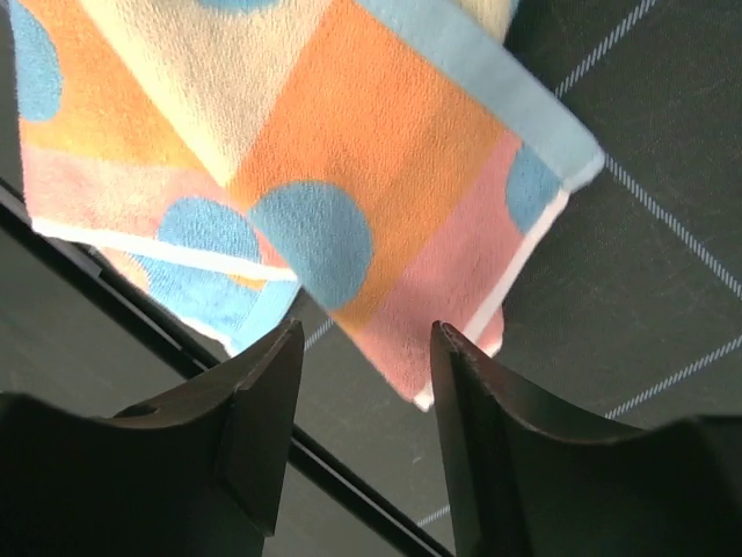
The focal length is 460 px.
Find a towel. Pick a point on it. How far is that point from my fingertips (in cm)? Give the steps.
Where the fingertips would meet: at (364, 333), depth ≈ 14.9 cm
Towel: at (359, 151), depth ≈ 13.5 cm
Ahead = object depth − fingertip depth = 13.5 − 14.9 = -1.4 cm
Right of the fingertips ≈ -0.1 cm
Down from the fingertips ≈ -5.6 cm
Straight-line distance = √(ahead² + right² + down²) = √((-1.4)² + (-0.1)² + (-5.6)²) = 5.8 cm
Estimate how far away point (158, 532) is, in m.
0.06
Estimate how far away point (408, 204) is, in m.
0.14
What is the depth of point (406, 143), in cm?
13.6
